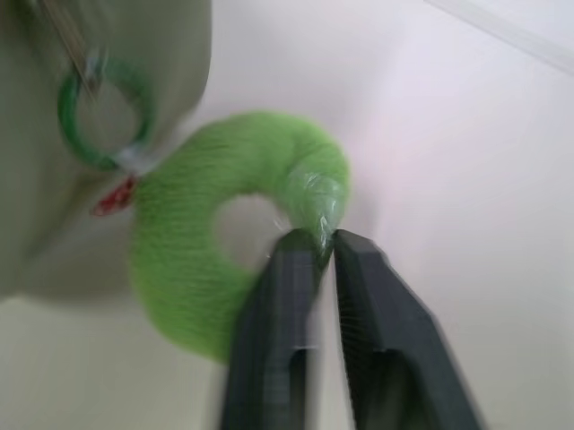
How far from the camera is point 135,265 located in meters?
0.091

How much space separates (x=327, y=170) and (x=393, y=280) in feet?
0.134

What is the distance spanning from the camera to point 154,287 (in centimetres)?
8.9

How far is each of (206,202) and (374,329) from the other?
56 millimetres

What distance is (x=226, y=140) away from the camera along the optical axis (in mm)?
101

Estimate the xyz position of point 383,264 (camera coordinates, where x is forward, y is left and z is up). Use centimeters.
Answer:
(7.6, -2.2, -1.1)

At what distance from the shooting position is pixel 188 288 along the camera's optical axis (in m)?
0.087

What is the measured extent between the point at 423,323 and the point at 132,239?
0.073 metres

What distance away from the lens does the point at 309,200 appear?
0.099 m

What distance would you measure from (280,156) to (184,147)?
1.09 inches

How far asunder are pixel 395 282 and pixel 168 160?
0.219ft

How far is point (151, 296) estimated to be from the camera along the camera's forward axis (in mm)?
90

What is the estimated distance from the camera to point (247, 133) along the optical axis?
0.103 m

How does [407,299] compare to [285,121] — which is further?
[285,121]

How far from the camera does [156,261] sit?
89mm

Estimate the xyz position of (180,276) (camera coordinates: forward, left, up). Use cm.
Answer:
(8.8, 2.5, -1.5)

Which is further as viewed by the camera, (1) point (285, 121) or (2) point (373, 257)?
(1) point (285, 121)

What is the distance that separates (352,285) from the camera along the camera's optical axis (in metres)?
0.071

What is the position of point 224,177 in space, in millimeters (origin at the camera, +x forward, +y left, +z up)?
(100, 16, 11)
